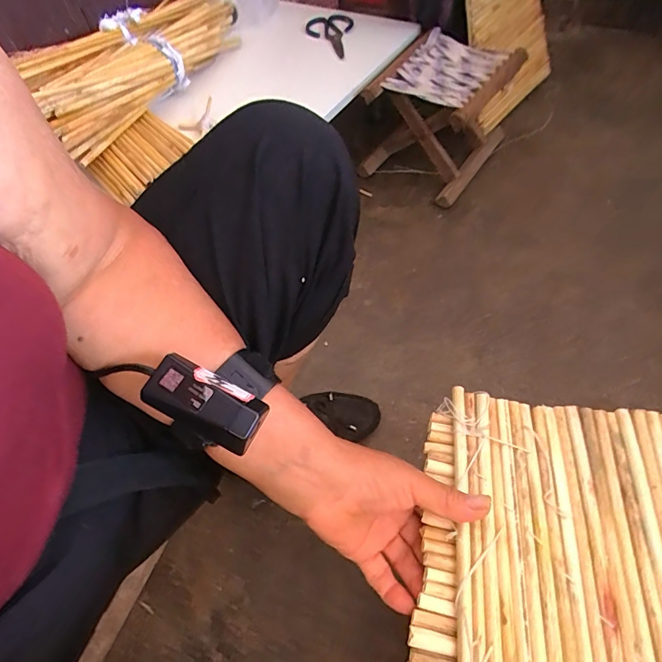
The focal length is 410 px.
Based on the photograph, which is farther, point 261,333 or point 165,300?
point 261,333

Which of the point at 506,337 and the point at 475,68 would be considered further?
the point at 475,68

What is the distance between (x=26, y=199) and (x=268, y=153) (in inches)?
5.72

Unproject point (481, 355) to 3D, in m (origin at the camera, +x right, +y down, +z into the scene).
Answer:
(0.244, 0.040, 0.669)

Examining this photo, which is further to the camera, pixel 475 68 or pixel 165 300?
pixel 475 68

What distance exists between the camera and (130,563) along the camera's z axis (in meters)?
0.341

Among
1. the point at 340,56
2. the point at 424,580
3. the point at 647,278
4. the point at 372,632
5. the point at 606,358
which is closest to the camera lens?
the point at 424,580

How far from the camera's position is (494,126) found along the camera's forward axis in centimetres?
101.4

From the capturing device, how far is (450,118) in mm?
720

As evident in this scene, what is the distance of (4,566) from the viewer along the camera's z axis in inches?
8.12

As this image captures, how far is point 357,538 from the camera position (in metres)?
0.299

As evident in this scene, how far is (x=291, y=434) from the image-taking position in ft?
0.905

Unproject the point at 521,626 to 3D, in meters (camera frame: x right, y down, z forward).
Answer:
(0.122, 0.189, 0.262)

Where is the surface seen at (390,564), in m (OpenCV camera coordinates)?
(0.046, 0.181, 0.319)

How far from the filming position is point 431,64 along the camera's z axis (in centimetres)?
80.4

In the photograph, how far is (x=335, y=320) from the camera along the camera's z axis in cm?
73.6

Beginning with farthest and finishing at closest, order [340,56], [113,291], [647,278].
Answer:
[340,56] > [647,278] > [113,291]

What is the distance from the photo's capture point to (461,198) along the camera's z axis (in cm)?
89.6

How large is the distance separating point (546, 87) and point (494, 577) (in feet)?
4.198

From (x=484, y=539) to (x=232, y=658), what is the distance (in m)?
0.376

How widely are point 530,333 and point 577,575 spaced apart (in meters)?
0.471

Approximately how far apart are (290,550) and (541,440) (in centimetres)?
36.8

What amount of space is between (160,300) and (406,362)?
0.482m
